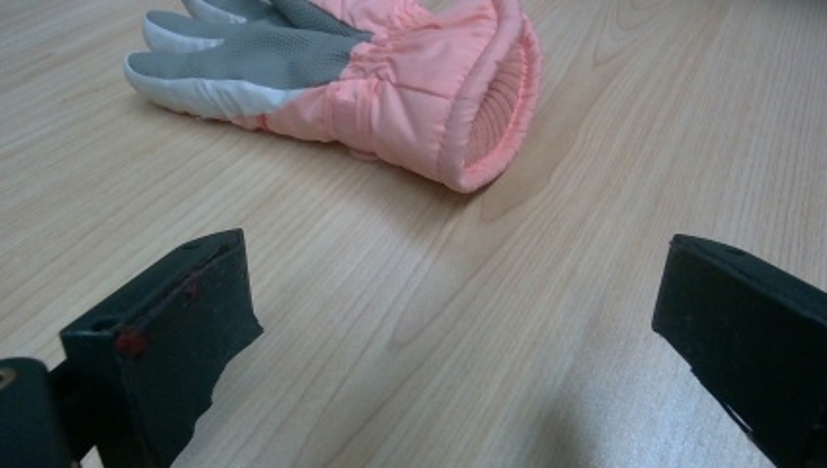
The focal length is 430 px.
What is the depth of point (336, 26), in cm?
18.2
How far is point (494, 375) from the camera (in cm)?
12.3
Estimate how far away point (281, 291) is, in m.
0.143
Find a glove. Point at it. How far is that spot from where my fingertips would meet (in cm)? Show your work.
Where the fingertips would meet: at (449, 262), depth ≈ 11.4 cm
Glove: at (387, 77), depth ≈ 15.3 cm
Forward = object depth - fingertip depth = 15.3 - 11.4 = 3.9 cm
Right of the fingertips ≈ -1.9 cm
Down from the fingertips ≈ -6.5 cm
Straight-line distance = √(forward² + right² + down²) = √(3.9² + (-1.9)² + (-6.5)²) = 7.8 cm
